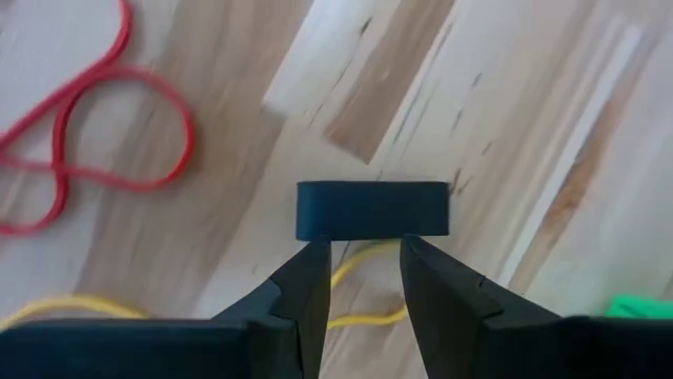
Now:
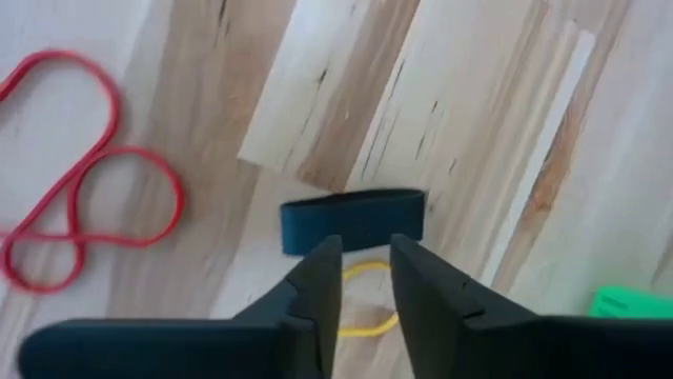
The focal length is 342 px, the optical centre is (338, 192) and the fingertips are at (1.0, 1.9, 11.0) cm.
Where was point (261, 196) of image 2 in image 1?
[282, 150]
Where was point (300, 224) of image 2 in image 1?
[317, 203]
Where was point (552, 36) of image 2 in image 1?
[601, 23]
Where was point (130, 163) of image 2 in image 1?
[136, 92]
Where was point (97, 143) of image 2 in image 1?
[100, 59]
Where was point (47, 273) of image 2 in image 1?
[18, 209]
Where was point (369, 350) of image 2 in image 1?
[378, 340]
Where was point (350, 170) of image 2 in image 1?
[382, 135]
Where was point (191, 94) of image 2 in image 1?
[218, 21]
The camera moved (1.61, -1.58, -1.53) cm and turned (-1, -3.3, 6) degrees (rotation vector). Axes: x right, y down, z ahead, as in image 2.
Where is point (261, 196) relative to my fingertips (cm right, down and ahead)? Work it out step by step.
Match in image 1: (282, 150)
Lens distortion: small
With the camera's turn undone = (282, 150) rotated by (1, 3.3, -6) degrees = (298, 149)
Parallax in y = 149 - 196 = -47 px
Pixels from centre = 149 - 192 = -43 px
Depth = (focal length × move down - pixels from centre × move ahead) / parallax = (342 × (-1.58) - (-43) × (-1.53)) / (-47) = (-540.36 - 65.79) / (-47) = -606.15 / (-47) = 12.9 cm
Right of the camera = (x - centre x) × depth / focal length = (261 - 338) × 12.9 / 342 = -2.9 cm
Down from the camera = (y - centre y) × depth / focal length = (196 - 192) × 12.9 / 342 = 0.2 cm
Offset = (right, down, depth) - fingertips = (-2.9, 0.2, 12.9) - (1.0, 1.9, 11.0) = (-3.9, -1.7, 1.9) cm
Would closing now pinch that exact spot? no
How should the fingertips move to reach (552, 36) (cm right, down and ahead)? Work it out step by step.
Match in image 1: (601, 23)
Lens distortion: small
With the camera's turn undone = (601, 23) rotated by (1, 3.3, -6) degrees = (616, -22)
Parallax in x = 616 - 552 = 64 px
Pixels from centre = 616 - 338 = 278 px
Depth = (focal length × move right - pixels from centre × move ahead) / parallax = (342 × 1.61 - 278 × (-1.53)) / 64 = (550.62 - (-425.34)) / 64 = 975.96 / 64 = 15.2 cm
Right of the camera = (x - centre x) × depth / focal length = (552 - 338) × 15.2 / 342 = 9.5 cm
Down from the camera = (y - centre y) × depth / focal length = (36 - 192) × 15.2 / 342 = -6.9 cm
Offset = (right, down, depth) - fingertips = (9.5, -6.9, 15.2) - (1.0, 1.9, 11.0) = (8.5, -8.8, 4.2) cm
Would closing now pinch that exact spot? no
